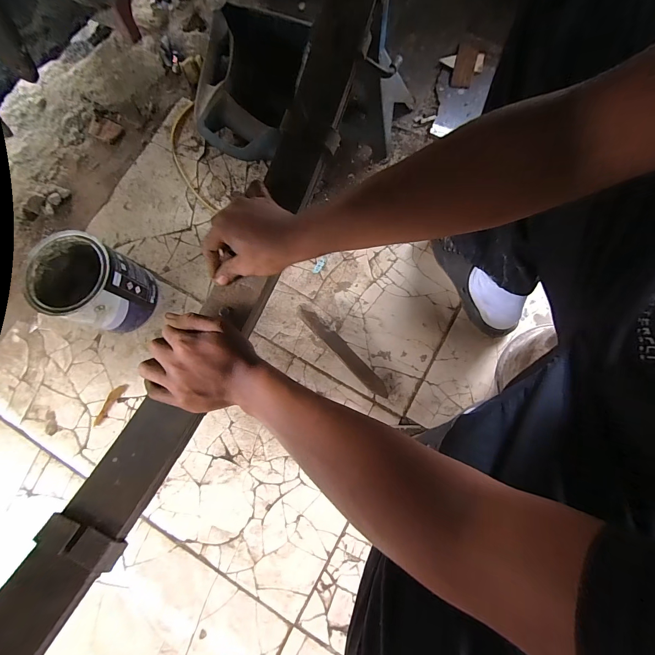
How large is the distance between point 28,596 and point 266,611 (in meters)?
0.412

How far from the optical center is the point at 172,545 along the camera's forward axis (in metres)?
0.567

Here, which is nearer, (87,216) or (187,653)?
(187,653)

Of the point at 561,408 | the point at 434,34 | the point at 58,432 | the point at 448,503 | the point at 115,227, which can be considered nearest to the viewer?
the point at 448,503

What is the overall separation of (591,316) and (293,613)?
2.123ft

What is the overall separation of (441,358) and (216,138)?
0.648 metres

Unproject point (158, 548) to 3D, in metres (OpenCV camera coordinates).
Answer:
(-0.300, 0.392, 0.564)

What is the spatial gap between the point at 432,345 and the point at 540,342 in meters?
0.177

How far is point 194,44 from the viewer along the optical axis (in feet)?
2.483

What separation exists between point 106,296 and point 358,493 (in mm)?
517

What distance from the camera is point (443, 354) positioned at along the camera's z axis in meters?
0.623

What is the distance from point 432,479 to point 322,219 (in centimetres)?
25.0

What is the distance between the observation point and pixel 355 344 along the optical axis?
2.100 ft

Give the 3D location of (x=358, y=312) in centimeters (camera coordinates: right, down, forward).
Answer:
(6.4, -3.0, 65.4)

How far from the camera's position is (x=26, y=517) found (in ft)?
1.842

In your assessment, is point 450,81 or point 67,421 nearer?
point 67,421

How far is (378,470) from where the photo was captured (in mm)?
229

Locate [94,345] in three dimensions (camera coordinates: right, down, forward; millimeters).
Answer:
(-470, 37, 641)

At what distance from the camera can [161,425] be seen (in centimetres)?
36.1

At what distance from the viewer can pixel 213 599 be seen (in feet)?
1.797

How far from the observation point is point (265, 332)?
0.656m

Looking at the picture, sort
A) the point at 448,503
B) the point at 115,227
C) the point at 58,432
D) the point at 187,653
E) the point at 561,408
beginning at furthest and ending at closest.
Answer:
the point at 115,227 > the point at 58,432 > the point at 187,653 > the point at 561,408 > the point at 448,503

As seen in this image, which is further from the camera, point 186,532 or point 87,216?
point 87,216
